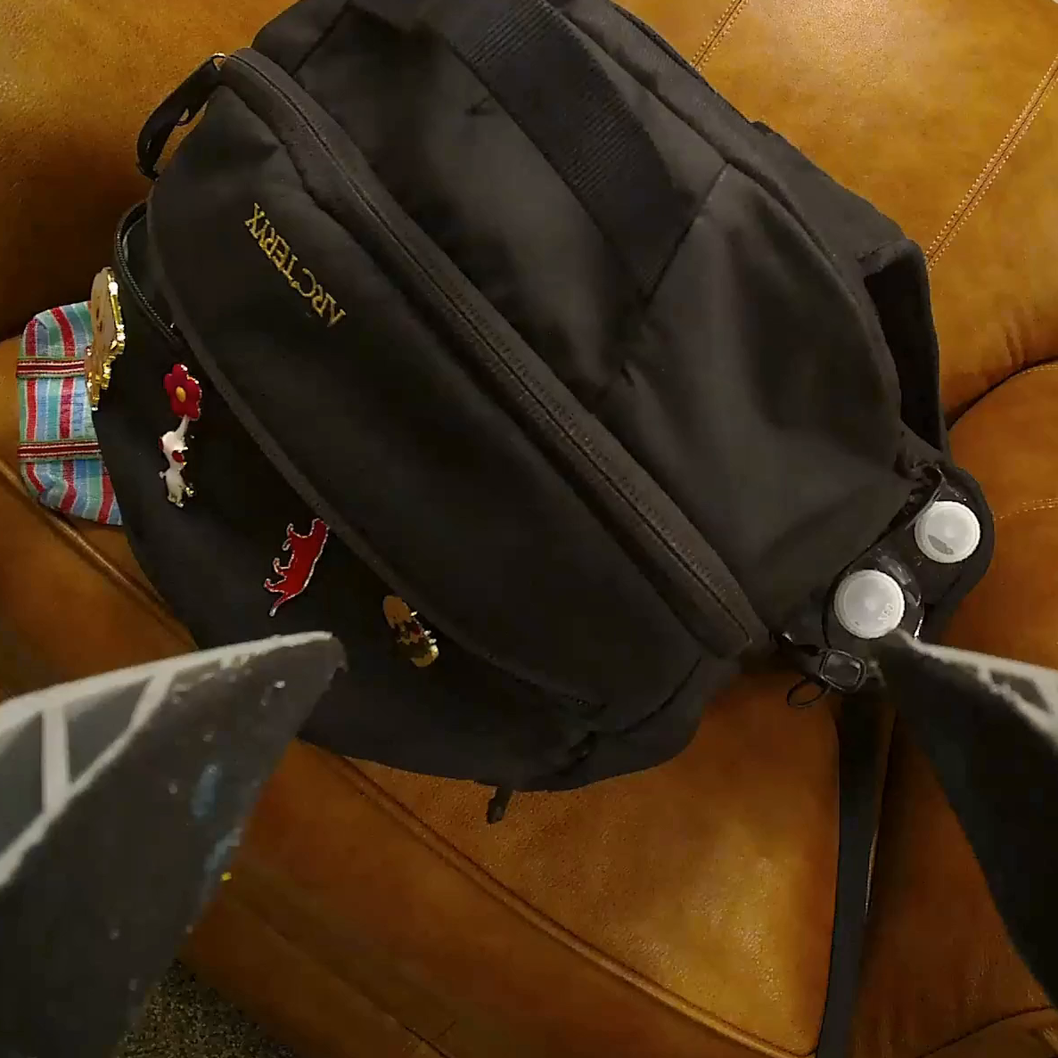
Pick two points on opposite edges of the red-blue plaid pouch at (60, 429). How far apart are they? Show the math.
True size: about 9.4 cm
Opposite edges: (44, 313), (73, 517)
Apparent size = sqrt((73 - 44)^2 + (517 - 313)^2) = 206 px
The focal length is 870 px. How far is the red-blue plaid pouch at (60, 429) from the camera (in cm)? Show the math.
Depth = focal length * true size / apparent size = 870 * 9.4 / 206 = 39.7 cm
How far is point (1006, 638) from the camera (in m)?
0.468
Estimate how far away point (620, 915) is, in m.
0.362
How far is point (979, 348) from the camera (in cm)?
79.7
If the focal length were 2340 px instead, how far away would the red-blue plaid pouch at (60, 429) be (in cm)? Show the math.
Depth = focal length * true size / apparent size = 2340 * 9.4 / 206 = 106.8 cm
